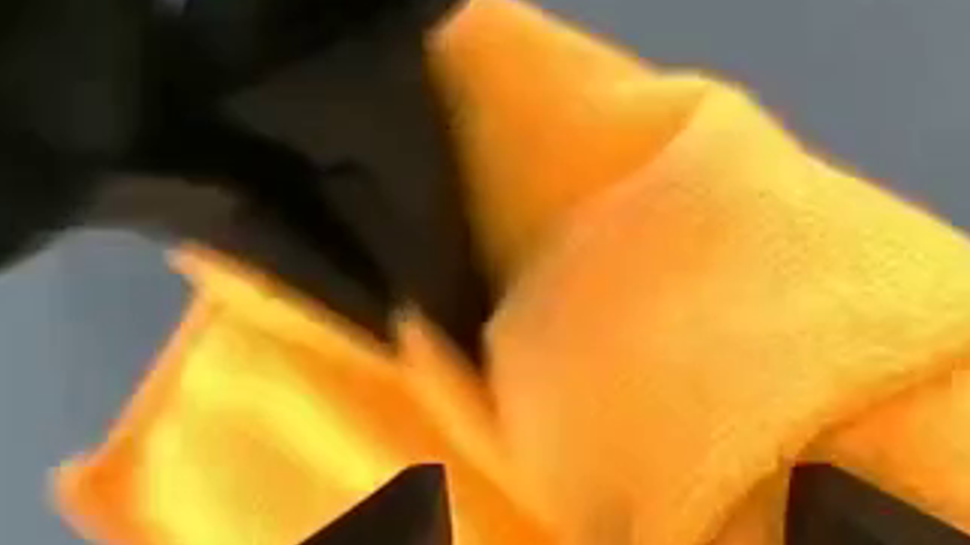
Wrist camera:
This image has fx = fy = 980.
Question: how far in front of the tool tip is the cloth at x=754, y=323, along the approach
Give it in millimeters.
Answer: That'd be 18 mm.

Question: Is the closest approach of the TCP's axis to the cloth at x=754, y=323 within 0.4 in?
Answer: No

